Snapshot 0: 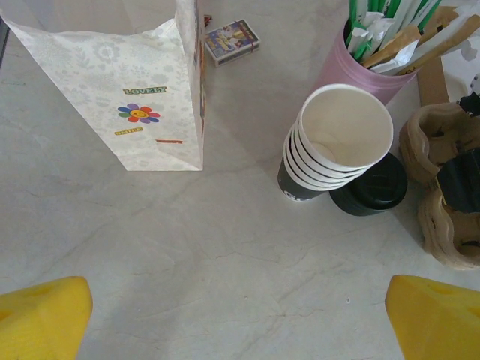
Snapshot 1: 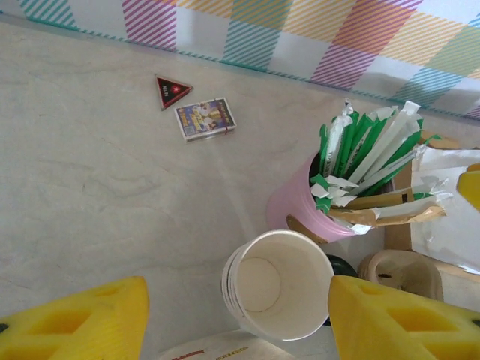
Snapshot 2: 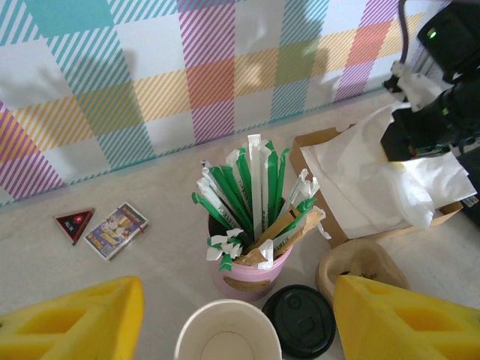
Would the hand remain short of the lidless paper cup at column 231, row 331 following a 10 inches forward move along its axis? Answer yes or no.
No
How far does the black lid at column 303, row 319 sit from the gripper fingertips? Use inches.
12.1 inches
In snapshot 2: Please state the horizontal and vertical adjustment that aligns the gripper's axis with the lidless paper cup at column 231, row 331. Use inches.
0.2 inches left and 9.2 inches down
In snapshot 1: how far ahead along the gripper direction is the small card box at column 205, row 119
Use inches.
15.6 inches
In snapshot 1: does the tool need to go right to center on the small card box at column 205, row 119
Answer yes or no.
No
